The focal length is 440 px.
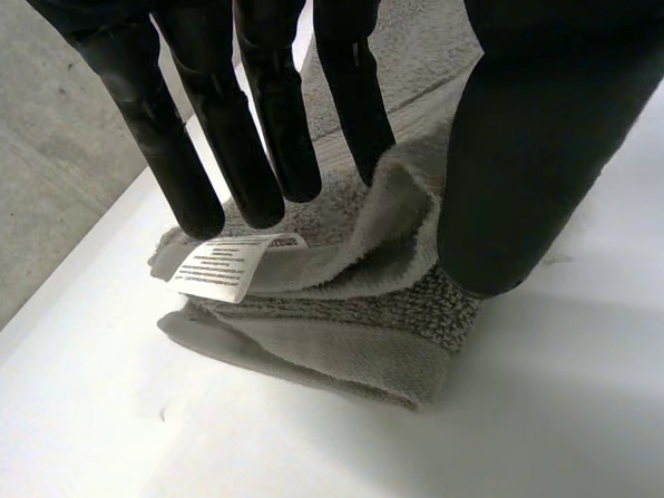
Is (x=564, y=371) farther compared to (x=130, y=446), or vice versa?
(x=130, y=446)

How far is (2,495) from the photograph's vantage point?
275 mm

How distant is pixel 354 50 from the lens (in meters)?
0.14

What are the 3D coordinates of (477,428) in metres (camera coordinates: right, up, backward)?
(0.042, -0.052, -0.124)

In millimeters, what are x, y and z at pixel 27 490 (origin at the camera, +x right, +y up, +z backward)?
(-180, -143, -259)

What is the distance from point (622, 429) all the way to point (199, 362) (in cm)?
19.2

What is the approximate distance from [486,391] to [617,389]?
0.03 metres

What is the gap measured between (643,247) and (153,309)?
0.29 m

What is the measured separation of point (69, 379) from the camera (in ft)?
1.07

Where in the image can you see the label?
[227,265]

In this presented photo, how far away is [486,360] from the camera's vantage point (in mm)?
136

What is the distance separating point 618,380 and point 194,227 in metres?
0.12

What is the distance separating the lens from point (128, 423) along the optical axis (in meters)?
0.24

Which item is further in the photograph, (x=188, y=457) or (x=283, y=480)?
(x=188, y=457)

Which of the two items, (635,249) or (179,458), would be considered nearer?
(635,249)

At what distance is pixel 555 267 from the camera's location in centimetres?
14.4

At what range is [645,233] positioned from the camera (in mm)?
131

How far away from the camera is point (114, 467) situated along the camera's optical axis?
0.22 m
